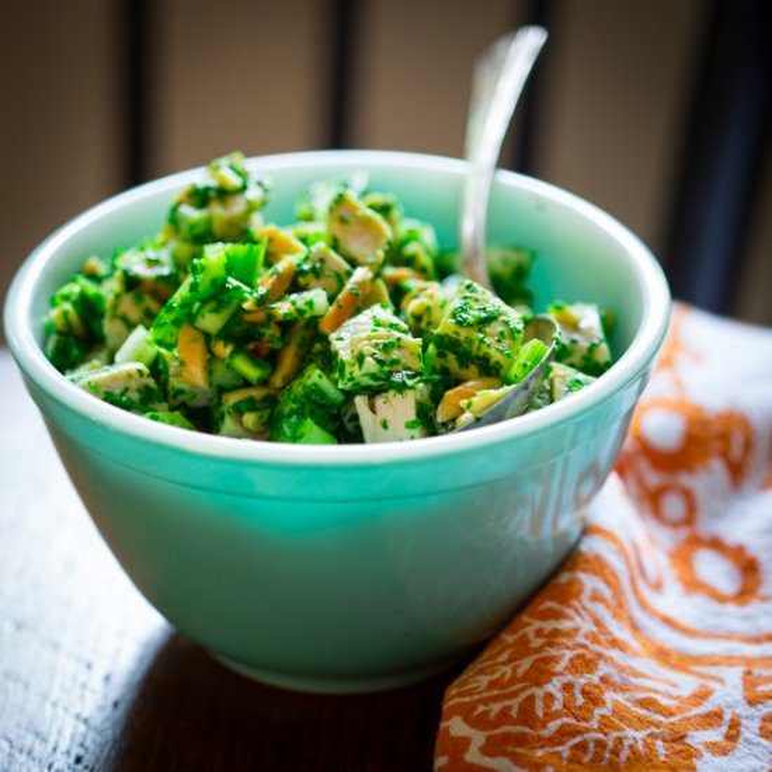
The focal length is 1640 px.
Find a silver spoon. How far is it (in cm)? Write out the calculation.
Location: (480, 173)
Edges: (497, 41), (500, 420)
Size in pixels = sqrt((500 - 497)^2 + (420 - 41)^2) = 379 px
Actual size: about 11.5 cm
Distance = focal length * actual size / size in pixels = 1640 * 11.5 / 379 = 49.8 cm
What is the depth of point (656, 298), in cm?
42.4
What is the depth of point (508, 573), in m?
0.40
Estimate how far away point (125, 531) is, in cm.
39.7
